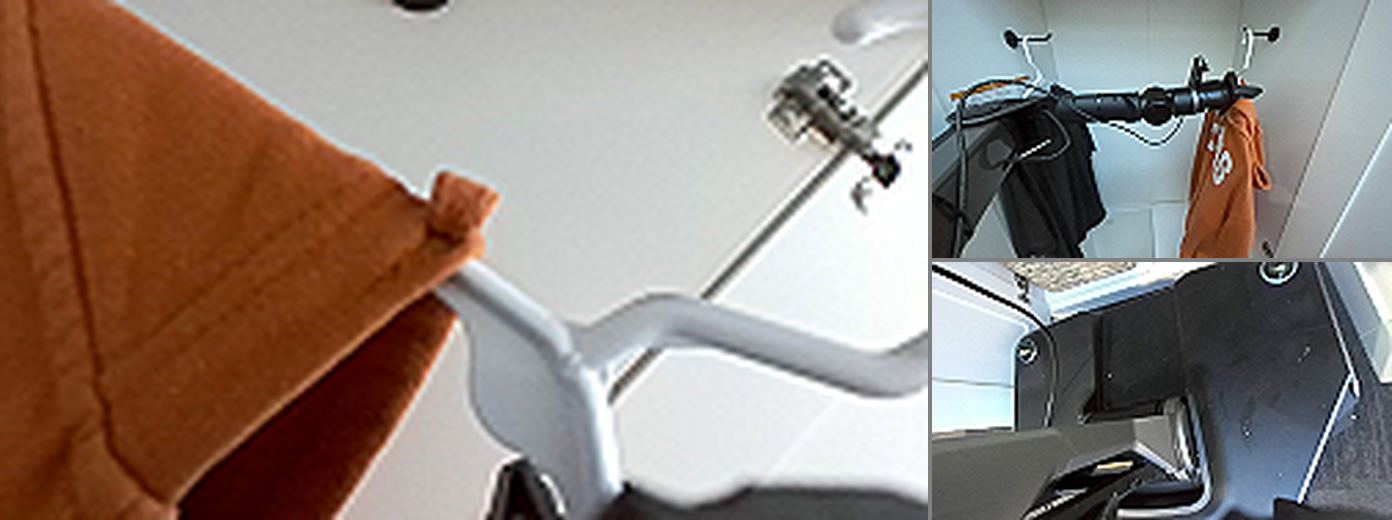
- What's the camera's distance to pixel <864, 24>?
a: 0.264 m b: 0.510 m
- a
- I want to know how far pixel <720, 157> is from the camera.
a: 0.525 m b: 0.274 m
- b
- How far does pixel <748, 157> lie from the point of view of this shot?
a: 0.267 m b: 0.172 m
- a
